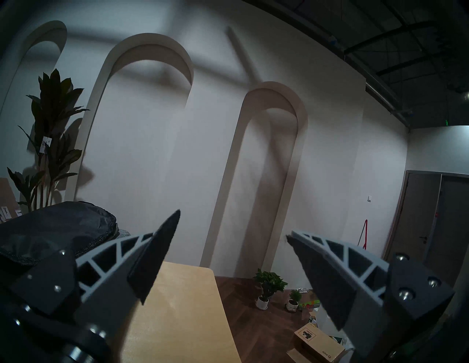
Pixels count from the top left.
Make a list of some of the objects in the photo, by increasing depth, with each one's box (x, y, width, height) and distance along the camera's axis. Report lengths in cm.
1. brown cardboard box: [288, 323, 56, 40]; 88.1 cm
2. green potted plant: [286, 290, 16, 22]; 154.9 cm
3. green potted plant: [253, 269, 35, 41]; 161.7 cm

